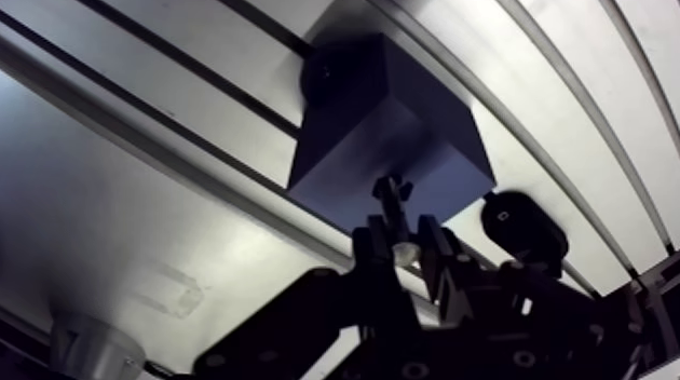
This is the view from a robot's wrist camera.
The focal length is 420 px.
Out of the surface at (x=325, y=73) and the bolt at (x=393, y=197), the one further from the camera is the surface at (x=325, y=73).
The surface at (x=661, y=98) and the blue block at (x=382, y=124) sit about 0.225m from each other.
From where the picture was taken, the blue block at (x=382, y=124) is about 0.173m away.
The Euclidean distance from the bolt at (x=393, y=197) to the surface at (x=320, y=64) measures 0.086m.
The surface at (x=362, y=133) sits 0.177m from the camera.
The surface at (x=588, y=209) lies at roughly 0.305m from the camera.
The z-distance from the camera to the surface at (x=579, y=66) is 0.215m.
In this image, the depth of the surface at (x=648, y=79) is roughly 0.220m.
